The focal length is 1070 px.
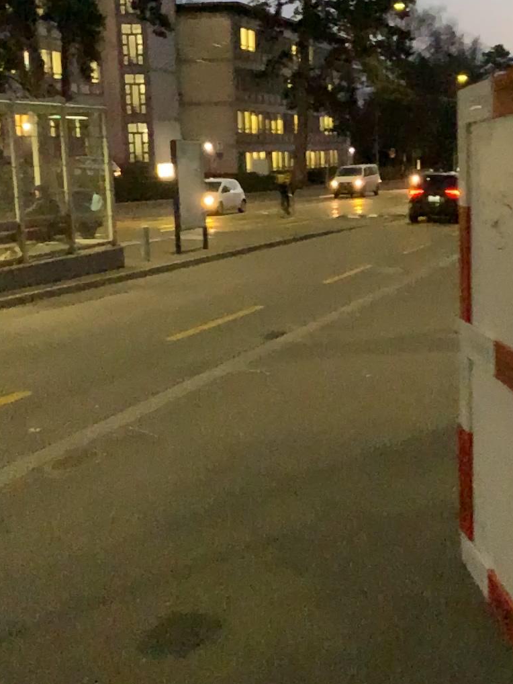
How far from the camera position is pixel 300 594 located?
4518 millimetres

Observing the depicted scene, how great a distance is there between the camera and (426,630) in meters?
4.12

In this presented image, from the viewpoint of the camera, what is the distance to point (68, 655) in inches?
161

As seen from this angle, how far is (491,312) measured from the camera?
158 inches
